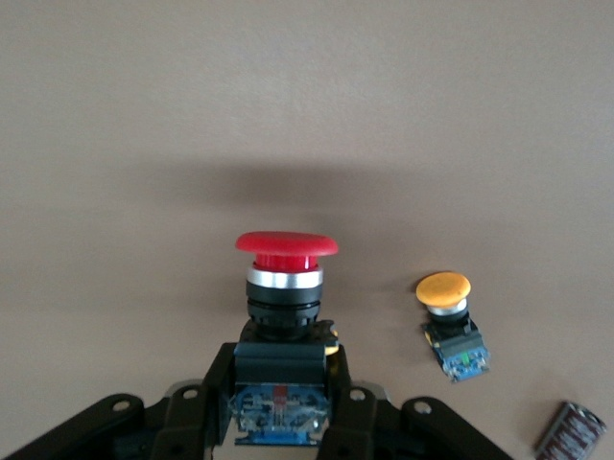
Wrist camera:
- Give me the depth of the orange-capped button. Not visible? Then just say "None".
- approx. 10.7 inches
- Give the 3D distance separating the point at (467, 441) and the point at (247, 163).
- approx. 8.5 inches
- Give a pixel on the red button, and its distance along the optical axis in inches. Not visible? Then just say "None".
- (287, 245), 5.5 inches
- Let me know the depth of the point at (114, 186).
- approx. 10.4 inches
